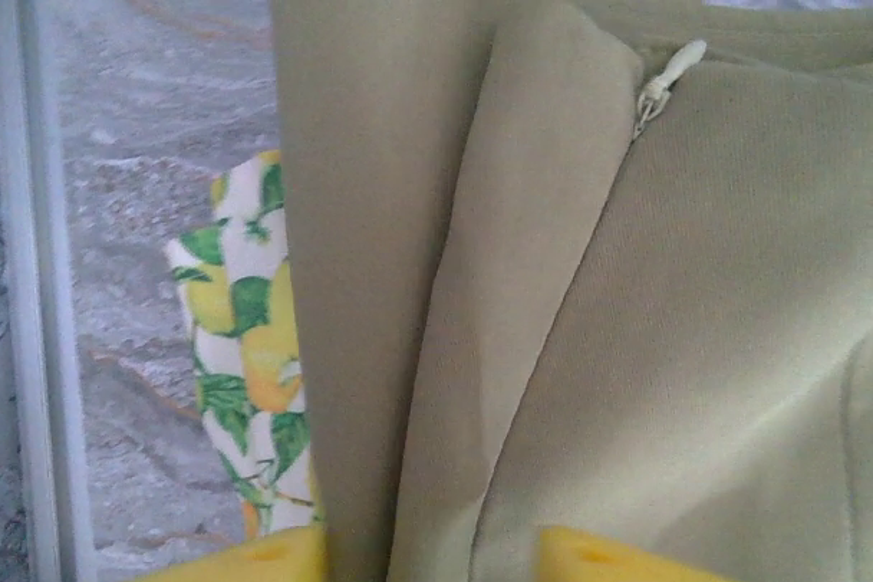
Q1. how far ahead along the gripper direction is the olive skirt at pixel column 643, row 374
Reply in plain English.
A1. It's 3.1cm.

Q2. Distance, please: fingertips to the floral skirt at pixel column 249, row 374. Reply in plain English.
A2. The gap is 7.7cm.

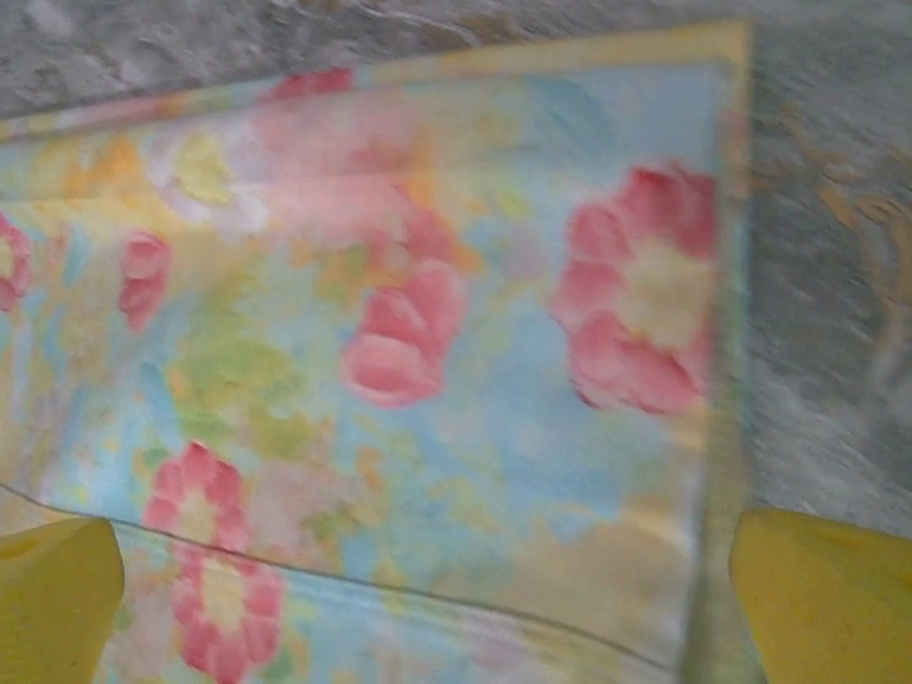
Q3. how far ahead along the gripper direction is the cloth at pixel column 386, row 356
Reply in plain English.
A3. It's 6.6cm.

